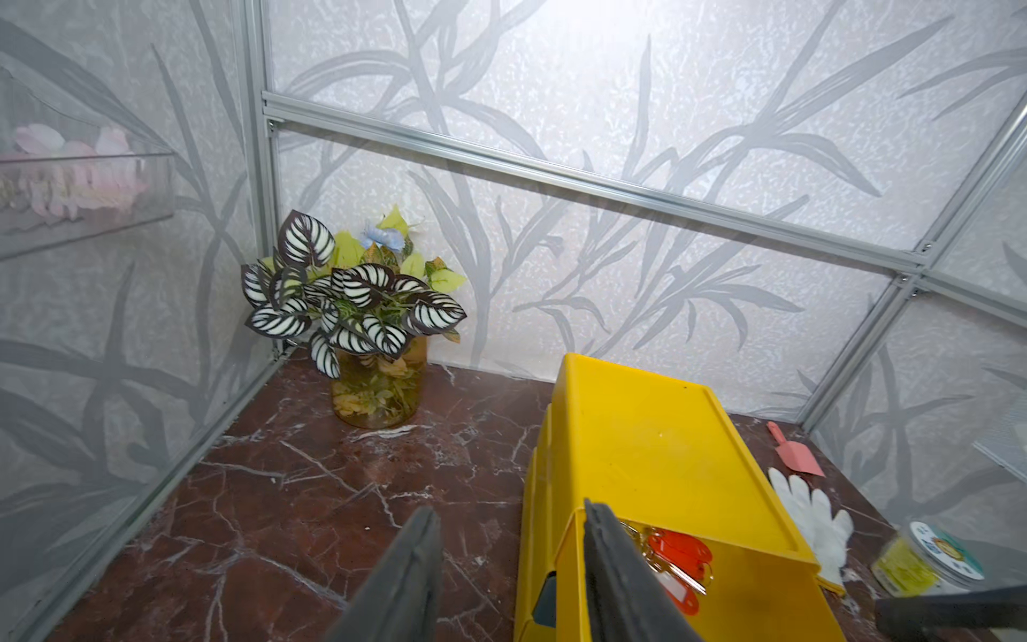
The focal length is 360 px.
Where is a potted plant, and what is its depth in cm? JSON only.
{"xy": [344, 288], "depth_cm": 37.2}
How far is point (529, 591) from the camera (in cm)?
34.3
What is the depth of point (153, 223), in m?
0.424
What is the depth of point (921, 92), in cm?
58.7
